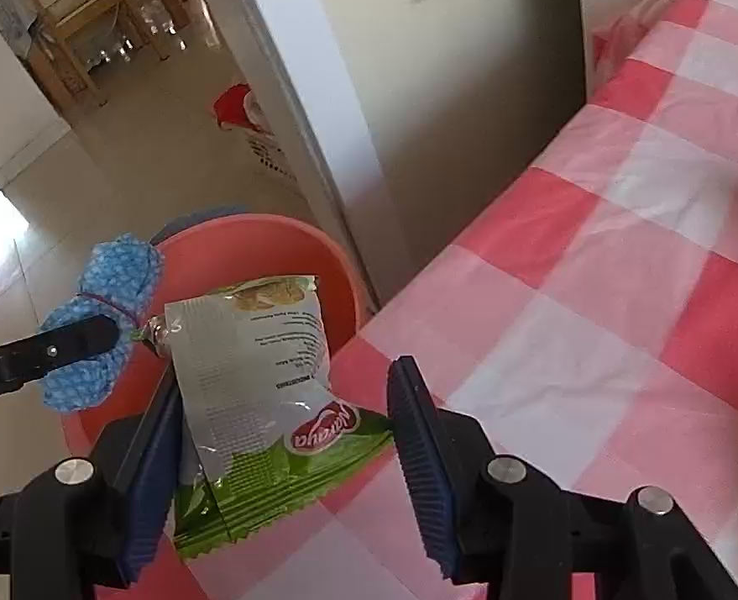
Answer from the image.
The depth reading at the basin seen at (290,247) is 0.37 metres.
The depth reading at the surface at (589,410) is 0.16 metres.
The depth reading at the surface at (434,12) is 0.45 metres.
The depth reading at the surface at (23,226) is 1.53 metres.
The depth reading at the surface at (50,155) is 1.80 metres.
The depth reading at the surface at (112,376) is 0.24 metres.
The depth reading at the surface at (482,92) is 0.56 metres.
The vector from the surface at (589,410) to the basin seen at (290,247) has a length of 0.25 metres.
